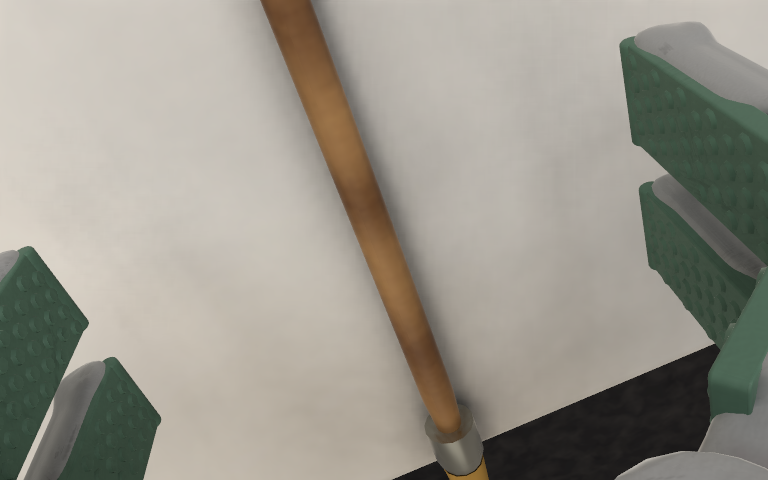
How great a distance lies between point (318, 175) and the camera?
0.173m

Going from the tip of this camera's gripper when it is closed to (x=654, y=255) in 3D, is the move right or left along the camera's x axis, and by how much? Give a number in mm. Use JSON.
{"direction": "right", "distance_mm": 59}

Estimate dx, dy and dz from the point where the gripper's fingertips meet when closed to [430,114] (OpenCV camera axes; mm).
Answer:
(16, -33, 30)

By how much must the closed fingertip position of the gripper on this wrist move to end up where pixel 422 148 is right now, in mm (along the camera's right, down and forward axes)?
(15, -26, 35)

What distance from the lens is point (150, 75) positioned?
6.12 inches

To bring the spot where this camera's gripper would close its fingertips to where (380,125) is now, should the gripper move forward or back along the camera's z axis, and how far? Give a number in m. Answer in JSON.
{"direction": "forward", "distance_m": 0.030}

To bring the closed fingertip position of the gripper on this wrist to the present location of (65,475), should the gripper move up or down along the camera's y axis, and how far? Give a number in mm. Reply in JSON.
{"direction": "down", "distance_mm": 38}

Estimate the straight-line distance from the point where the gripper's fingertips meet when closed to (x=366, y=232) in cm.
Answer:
3.4

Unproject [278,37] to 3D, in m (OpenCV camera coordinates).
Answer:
(-0.022, -0.043, 0.144)

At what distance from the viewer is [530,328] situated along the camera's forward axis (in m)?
0.207

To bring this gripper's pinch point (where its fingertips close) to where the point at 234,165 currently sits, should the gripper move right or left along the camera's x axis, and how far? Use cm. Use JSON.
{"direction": "left", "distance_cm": 3.2}

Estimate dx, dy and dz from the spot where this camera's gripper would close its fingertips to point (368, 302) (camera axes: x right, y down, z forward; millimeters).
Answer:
(1, 15, 61)

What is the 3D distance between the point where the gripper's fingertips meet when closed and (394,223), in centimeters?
4.8

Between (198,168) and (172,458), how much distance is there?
110 mm

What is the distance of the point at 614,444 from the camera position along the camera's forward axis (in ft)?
5.139

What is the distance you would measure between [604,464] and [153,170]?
1640mm

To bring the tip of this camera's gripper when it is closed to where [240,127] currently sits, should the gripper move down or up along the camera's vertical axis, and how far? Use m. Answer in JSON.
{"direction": "up", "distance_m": 0.030}

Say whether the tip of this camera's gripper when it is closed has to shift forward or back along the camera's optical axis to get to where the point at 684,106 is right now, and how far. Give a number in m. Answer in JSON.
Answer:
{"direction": "back", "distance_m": 0.036}

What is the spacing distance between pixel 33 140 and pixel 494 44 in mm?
111

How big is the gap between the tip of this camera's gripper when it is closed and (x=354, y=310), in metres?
0.064
